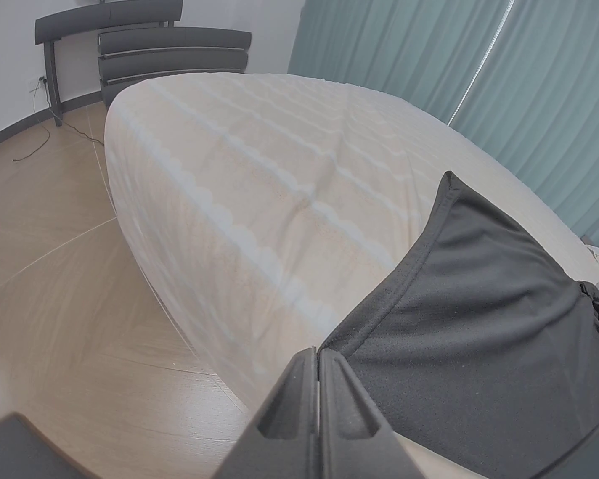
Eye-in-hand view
Looking from the camera, how much further away is the surface at (149, 210) than the surface at (403, 317)? Answer in centimeters. A rough figure will do. Write numbers in words. -> Eight centimetres.
Tell me the distance from the camera to the surface at (270, 364). Answer in centimeters. A rough figure will do. Write numbers in words. -> Fourteen centimetres.
From this vantage point, how far off is the surface at (453, 262)? Answer in centimeters. A rough figure will do. Write numbers in words. -> Eighteen centimetres.
The surface at (418, 300) is less than 7 centimetres from camera, true? (yes/no) -> No.
For this image, determine the depth of the surface at (155, 418). Answer in centimeters. A rough figure will do. Write numbers in words. -> Thirty-two centimetres.
Estimate the distance that separates the surface at (418, 300) and the surface at (270, 364). Answer in centimeters. A rough figure will do. Write numbers in words. -> Twelve centimetres.
How distant is the surface at (155, 418) from the surface at (149, 210)? Answer in centimeters. A rough figure will do. Write numbers in words. -> Forty-three centimetres.
At what distance from the camera does the surface at (489, 162) appear? Answer in centimeters. A rough figure will do. Write numbers in words. -> Seventy centimetres.
